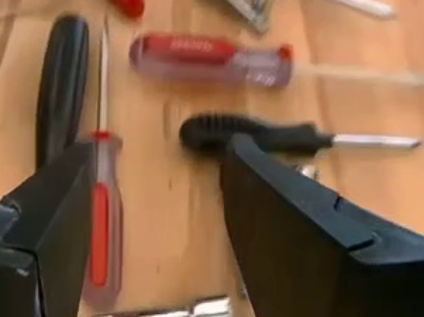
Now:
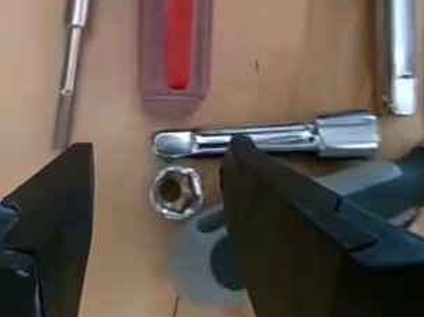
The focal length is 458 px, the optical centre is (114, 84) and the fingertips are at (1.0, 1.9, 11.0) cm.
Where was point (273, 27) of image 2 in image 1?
[167, 240]
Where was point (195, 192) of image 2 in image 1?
out of view
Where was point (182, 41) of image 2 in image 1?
[101, 254]
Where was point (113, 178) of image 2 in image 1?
out of view
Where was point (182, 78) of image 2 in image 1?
[102, 278]
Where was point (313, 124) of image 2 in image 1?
[190, 306]
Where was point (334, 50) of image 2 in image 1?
[207, 253]
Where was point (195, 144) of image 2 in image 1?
out of view
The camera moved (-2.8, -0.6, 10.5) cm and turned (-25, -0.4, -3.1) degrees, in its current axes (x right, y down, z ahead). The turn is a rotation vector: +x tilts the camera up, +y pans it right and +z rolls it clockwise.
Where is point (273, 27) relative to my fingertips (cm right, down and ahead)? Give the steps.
Same point in image 1: (167, 240)
Lens distortion: small
Without the rotation = (167, 240) rotated by (25, 0.4, 3.1) degrees = (165, 37)
Shift in x = 165 - 273 = -108 px
Pixels from centre = 165 - 114 = 51 px
Depth = (focal length × move right - pixels from centre × move ahead) / shift = (458 × (-2.8) - 51 × 10.5) / (-108) = (-1282.4 - 535.5) / (-108) = -1817.9 / (-108) = 16.8 cm
Right of the camera = (x - centre x) × depth / focal length = (273 - 114) × 16.8 / 458 = 5.8 cm
Down from the camera = (y - centre y) × depth / focal length = (27 - 84) × 16.8 / 458 = -2.1 cm
From the fingertips = (right, down, depth) - fingertips = (5.8, -2.1, 16.8) - (1.0, 1.9, 11.0) = (4.8, -4.0, 5.8) cm
Between the fingers? no
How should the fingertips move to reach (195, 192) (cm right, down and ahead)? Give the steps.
Same point in image 1: out of view, so can't triangulate
Depth ≈ 13.3 cm
Right of the camera = (x - centre x) × depth / focal length = (195 - 114) × 13.3 / 458 = 2.4 cm
Down from the camera = (y - centre y) × depth / focal length = (192 - 84) × 13.3 / 458 = 3.1 cm
From the fingertips = (right, down, depth) - fingertips = (2.4, 3.1, 13.3) - (1.0, 1.9, 11.0) = (1.4, 1.2, 2.3) cm
Between the fingers? no
